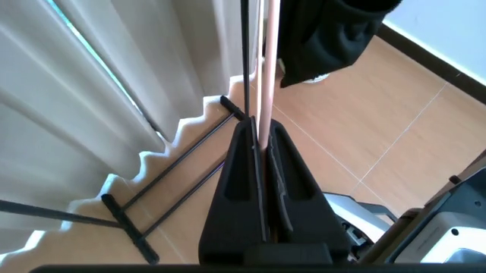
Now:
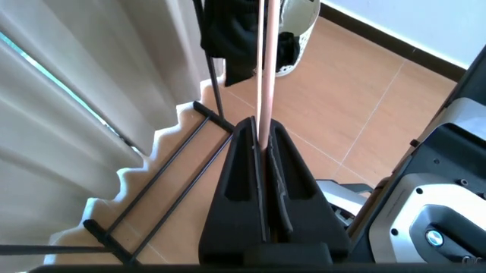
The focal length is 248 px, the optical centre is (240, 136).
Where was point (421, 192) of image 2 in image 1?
[456, 233]
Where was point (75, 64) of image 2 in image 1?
[118, 46]
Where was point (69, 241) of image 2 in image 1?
[86, 211]
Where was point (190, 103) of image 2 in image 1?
[218, 97]
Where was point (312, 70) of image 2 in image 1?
[345, 81]
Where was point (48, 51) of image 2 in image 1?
[96, 31]
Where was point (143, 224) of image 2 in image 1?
[156, 207]
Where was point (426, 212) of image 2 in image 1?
[459, 256]
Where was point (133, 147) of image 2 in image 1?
[157, 132]
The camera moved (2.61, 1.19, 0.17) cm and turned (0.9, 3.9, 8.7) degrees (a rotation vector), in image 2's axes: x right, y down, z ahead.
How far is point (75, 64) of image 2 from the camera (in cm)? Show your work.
Match in image 1: (118, 46)
Lens distortion: small
Corrected for the turn = (118, 46) rotated by (-0.9, -3.9, -8.7) degrees = (84, 68)
Disparity in x = 84 - 75 = 9 px, too small to triangulate
Depth by eye ≈ 69.0 cm
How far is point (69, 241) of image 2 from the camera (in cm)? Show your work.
Match in image 1: (86, 211)
Lens distortion: small
Corrected for the turn = (86, 211) rotated by (-0.9, -3.9, -8.7) degrees = (75, 244)
Disparity in x = 75 - 69 = 6 px, too small to triangulate
Depth by eye ≈ 108.3 cm
